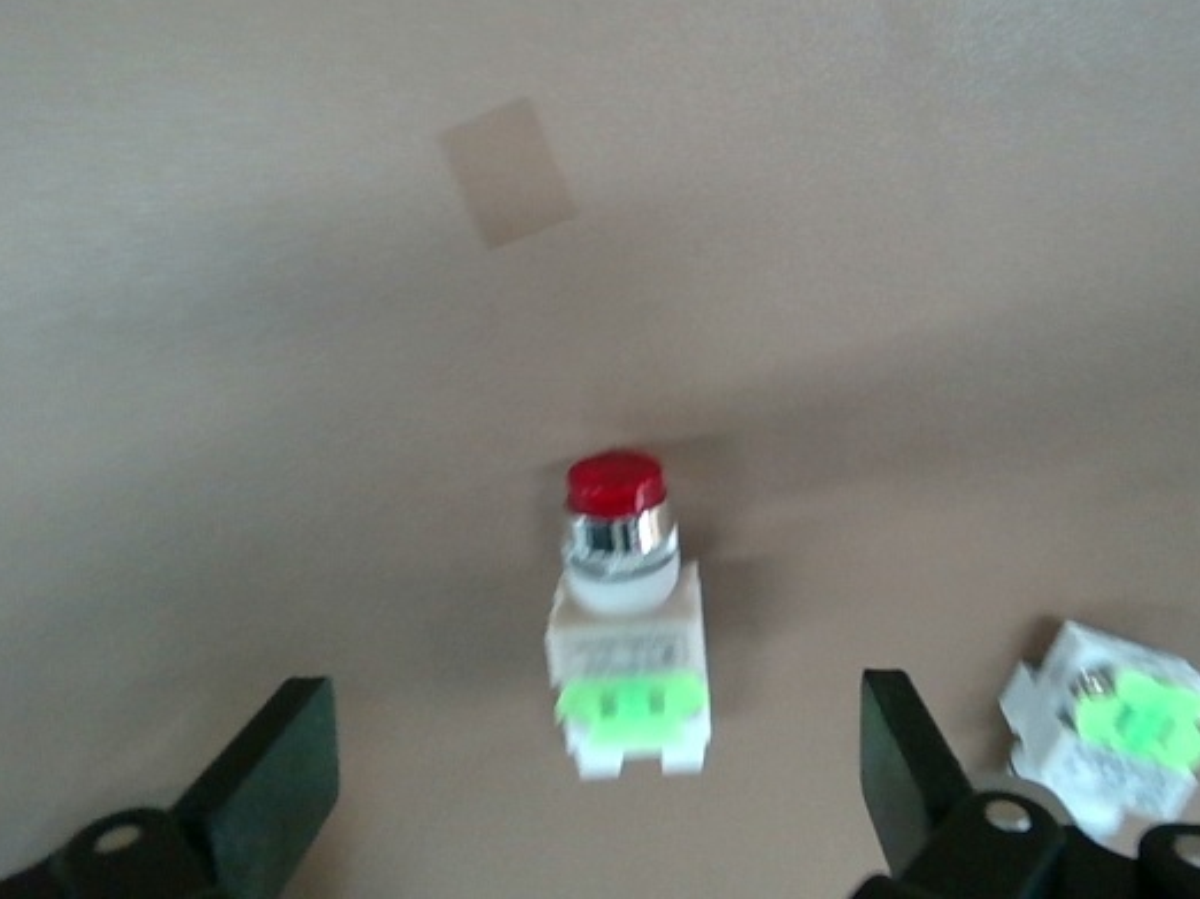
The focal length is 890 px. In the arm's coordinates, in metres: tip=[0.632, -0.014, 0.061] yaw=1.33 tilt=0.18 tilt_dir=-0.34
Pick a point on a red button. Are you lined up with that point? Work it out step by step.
Red button: pixel (614, 483)
Spot straight below the gripper: (618, 576)
Error right in the image ≈ -0.001 m
Error up in the image ≈ 0.020 m
Image right, in the arm's axes = (cos(yaw), sin(yaw)) = (cos(1.33), sin(1.33)) = (0.238, 0.971)
Image up, in the arm's axes = (-sin(yaw), cos(yaw)) = (-0.971, 0.238)
Move = error right * image right + error up * image up = -0.001 * (0.238, 0.971) + 0.020 * (-0.971, 0.238) = (-0.020, 0.004) m
Goal = tip + move = (0.632, -0.014) + (-0.020, 0.004) = (0.612, -0.010) m
Distance to move = sqrt((-0.020)^2 + 0.004^2) = 0.02040 m
Lined up (within 0.02 m)? 0.02040 >= 0.02, so no
